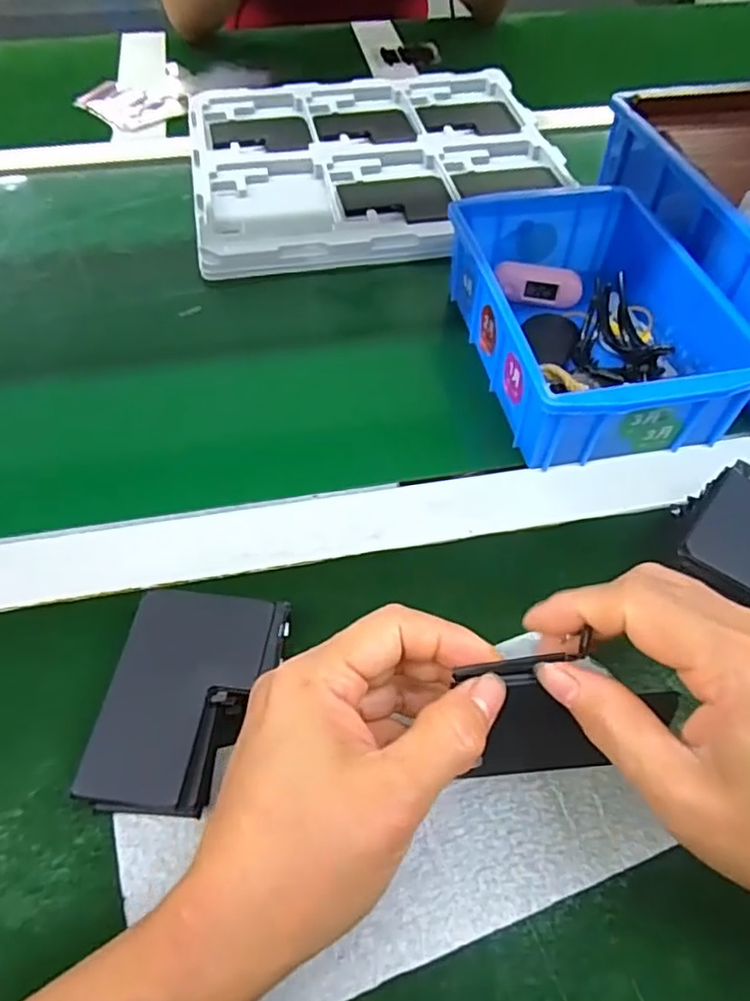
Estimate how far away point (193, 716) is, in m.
0.257
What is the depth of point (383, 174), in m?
0.543
